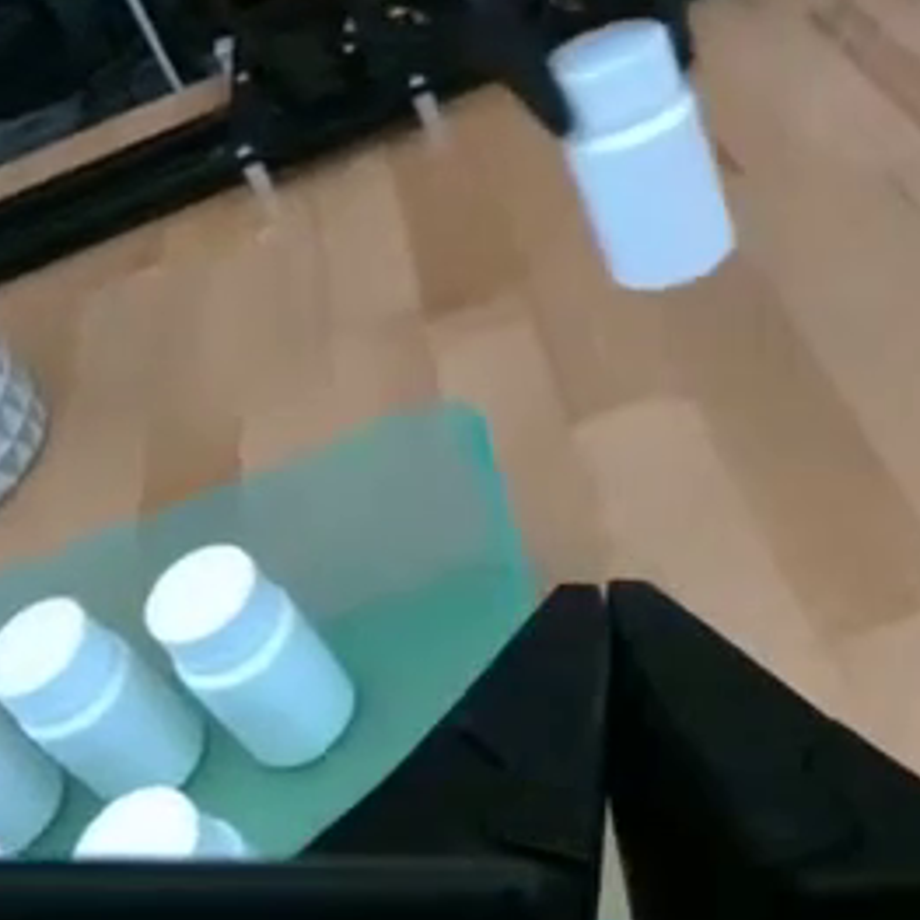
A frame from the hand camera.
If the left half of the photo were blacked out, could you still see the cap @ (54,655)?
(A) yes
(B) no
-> (B)
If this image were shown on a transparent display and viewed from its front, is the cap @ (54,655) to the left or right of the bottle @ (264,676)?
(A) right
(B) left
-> (B)
